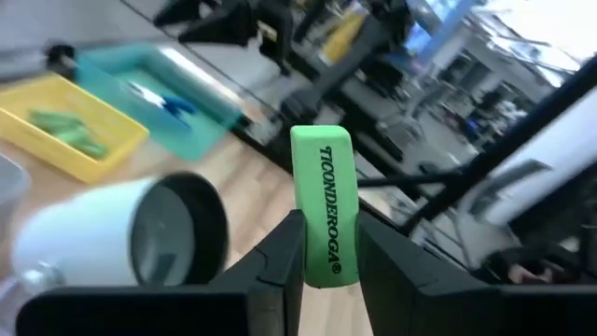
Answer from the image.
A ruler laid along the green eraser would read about 5.6 centimetres.
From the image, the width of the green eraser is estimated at 2.1 centimetres.
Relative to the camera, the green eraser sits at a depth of 10.3 centimetres.
